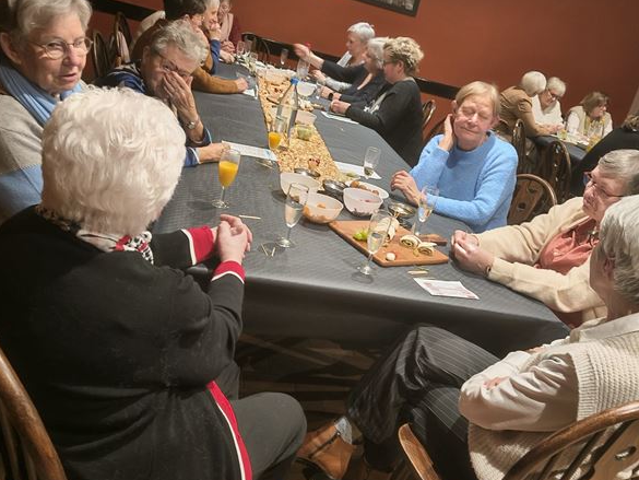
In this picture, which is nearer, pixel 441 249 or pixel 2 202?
pixel 2 202

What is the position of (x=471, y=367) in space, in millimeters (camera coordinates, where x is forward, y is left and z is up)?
(1517, -413, -346)

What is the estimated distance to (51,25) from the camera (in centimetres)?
148

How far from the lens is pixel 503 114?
525 cm

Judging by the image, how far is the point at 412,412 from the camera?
151cm

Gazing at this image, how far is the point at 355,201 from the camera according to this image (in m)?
1.89

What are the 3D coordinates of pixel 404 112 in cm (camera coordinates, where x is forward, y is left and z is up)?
(372, -58, 87)

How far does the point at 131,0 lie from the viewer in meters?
6.09

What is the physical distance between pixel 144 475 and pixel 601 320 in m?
1.03

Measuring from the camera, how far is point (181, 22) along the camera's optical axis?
2.37 metres

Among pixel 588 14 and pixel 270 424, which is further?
pixel 588 14

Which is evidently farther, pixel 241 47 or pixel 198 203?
pixel 241 47

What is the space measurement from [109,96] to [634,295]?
3.55ft

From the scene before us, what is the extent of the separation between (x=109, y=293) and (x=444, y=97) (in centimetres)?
675

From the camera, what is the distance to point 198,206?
66.1 inches

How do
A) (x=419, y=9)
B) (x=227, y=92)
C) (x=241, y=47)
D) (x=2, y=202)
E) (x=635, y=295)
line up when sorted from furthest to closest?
(x=419, y=9), (x=241, y=47), (x=227, y=92), (x=2, y=202), (x=635, y=295)

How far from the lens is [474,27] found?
22.2 feet

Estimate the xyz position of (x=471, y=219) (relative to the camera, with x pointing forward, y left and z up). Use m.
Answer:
(2.24, -0.62, 0.08)

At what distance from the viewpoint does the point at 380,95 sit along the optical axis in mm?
4107

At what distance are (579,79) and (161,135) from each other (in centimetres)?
758

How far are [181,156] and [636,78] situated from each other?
8.18 m

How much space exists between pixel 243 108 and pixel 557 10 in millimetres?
5497

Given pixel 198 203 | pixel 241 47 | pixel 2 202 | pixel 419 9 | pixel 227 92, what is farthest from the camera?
pixel 419 9
